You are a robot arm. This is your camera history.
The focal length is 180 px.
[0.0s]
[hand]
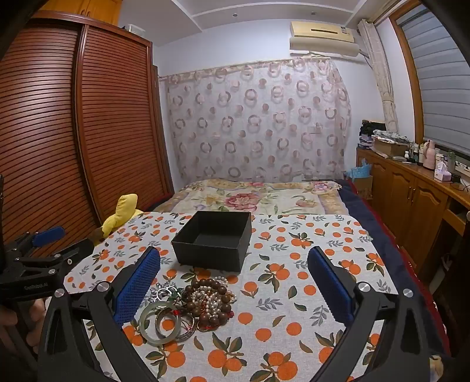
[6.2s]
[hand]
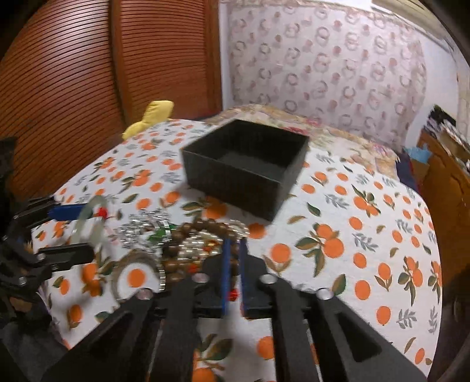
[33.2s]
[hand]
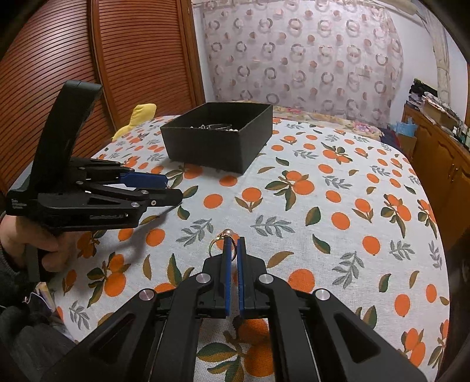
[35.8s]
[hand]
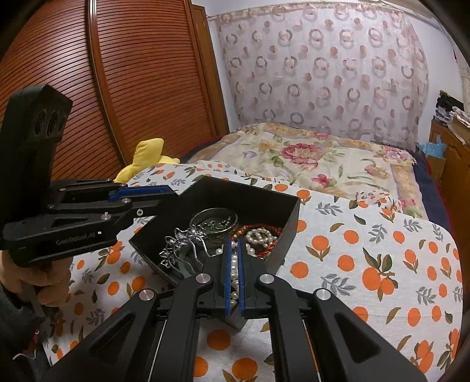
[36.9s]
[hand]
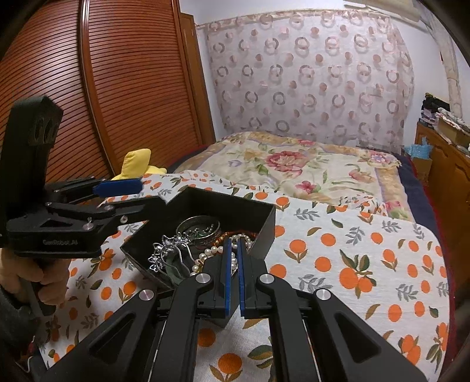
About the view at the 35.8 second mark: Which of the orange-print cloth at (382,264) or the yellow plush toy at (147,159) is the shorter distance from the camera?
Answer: orange-print cloth
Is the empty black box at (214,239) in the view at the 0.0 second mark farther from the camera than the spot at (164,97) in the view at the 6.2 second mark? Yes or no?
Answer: No
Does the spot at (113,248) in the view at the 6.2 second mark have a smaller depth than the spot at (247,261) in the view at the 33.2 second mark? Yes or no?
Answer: No
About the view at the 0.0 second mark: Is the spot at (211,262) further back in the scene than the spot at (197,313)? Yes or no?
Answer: Yes
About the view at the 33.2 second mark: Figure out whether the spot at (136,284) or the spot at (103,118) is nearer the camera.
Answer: spot at (136,284)
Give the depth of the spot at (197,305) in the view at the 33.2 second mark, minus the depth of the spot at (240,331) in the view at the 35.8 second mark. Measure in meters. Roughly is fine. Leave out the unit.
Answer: -0.06
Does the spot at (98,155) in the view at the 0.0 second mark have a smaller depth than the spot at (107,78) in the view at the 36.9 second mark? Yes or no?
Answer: No
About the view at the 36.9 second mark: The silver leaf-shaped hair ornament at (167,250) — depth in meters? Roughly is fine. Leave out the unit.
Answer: 0.20
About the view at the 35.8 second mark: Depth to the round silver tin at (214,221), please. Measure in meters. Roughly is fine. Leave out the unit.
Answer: 0.24
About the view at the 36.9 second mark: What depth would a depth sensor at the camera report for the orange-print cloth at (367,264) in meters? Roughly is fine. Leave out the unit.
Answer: 0.16
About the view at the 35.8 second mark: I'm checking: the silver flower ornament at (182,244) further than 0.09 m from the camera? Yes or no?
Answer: Yes
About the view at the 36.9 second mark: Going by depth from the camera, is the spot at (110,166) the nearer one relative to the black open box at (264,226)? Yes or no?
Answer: No
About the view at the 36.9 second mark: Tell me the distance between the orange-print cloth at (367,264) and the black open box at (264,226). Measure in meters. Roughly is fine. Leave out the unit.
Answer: 0.14
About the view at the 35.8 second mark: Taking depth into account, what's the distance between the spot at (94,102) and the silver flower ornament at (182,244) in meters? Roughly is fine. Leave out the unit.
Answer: 0.86
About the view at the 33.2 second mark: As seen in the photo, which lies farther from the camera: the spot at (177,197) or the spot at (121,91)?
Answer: spot at (121,91)
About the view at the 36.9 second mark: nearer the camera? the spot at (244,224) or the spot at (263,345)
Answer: spot at (263,345)
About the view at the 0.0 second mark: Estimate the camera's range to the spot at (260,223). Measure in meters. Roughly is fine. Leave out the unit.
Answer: 0.45
